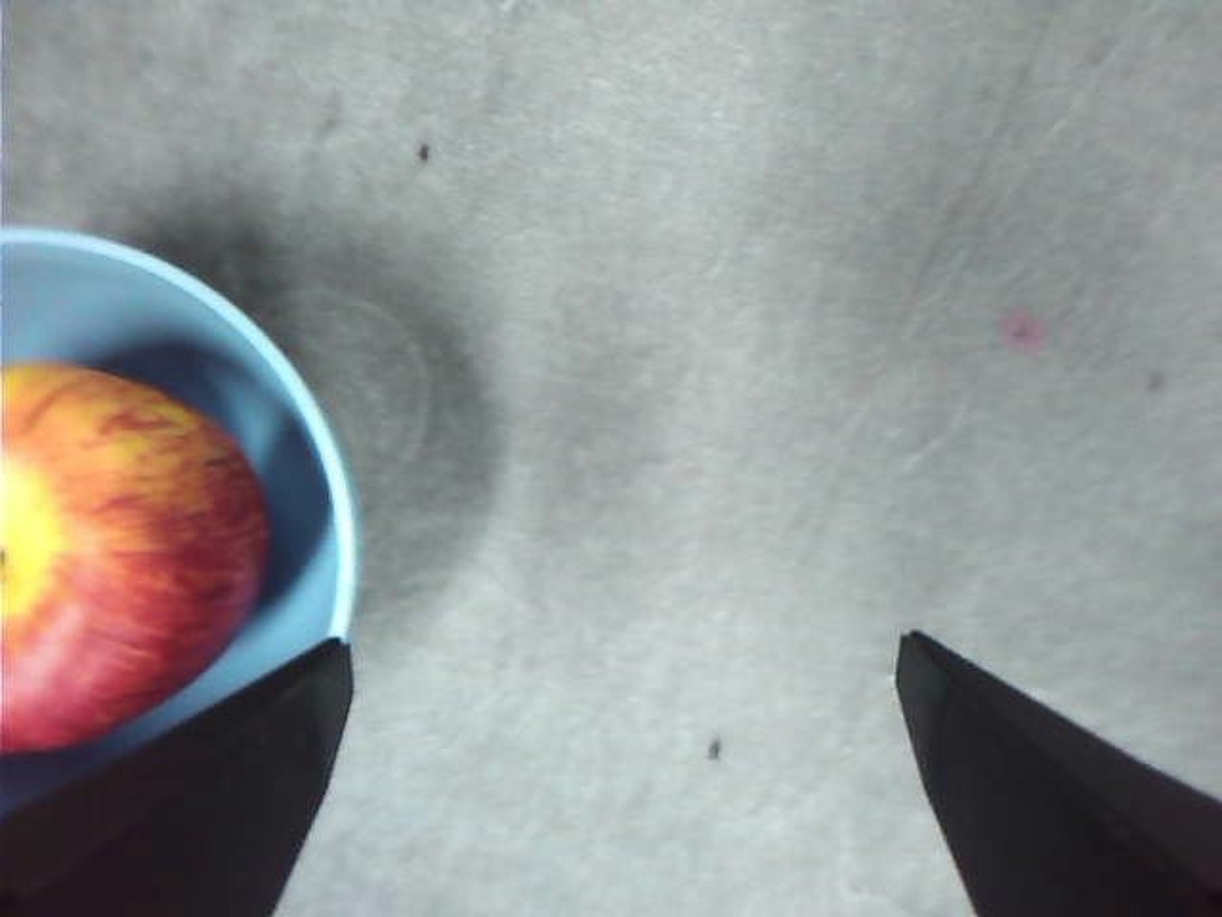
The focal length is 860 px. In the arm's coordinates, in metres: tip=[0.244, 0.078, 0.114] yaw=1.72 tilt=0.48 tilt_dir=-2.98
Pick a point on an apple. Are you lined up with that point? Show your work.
Apple: at (134, 516)
Going straight down, the gripper lands at: (628, 614)
Error right in the picture ≈ -0.085 m
Error up in the picture ≈ 0.020 m
Picture right, in the arm's axes = (cos(yaw), sin(yaw)) = (cos(1.72), sin(1.72)) = (-0.149, 0.989)
Picture up, in the arm's axes = (-sin(yaw), cos(yaw)) = (-0.989, -0.149)
Move = error right × picture right + error up × picture up = -0.085 × (-0.149, 0.989) + 0.020 × (-0.989, -0.149) = (-0.007, -0.087) m
New position = tip + move = (0.244, 0.078) + (-0.007, -0.087) = (0.237, -0.009) m
Distance to move = √((-0.007)² + (-0.087)²) = 0.087 m
Lined up (within 0.02 m)? 0.087 ≥ 0.02, so no
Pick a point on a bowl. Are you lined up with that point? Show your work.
Bowl: at (86, 300)
Going straight down, the gripper lands at: (628, 614)
Error right in the picture ≈ -0.110 m
Error up in the picture ≈ 0.064 m
Picture right, in the arm's axes = (cos(yaw), sin(yaw)) = (cos(1.72), sin(1.72)) = (-0.149, 0.989)
Picture up, in the arm's axes = (-sin(yaw), cos(yaw)) = (-0.989, -0.149)
Move = error right × picture right + error up × picture up = -0.110 × (-0.149, 0.989) + 0.064 × (-0.989, -0.149) = (-0.047, -0.118) m
New position = tip + move = (0.244, 0.078) + (-0.047, -0.118) = (0.197, -0.040) m
Distance to move = √((-0.047)² + (-0.118)²) = 0.127 m
Lined up (within 0.02 m)? 0.127 ≥ 0.02, so no
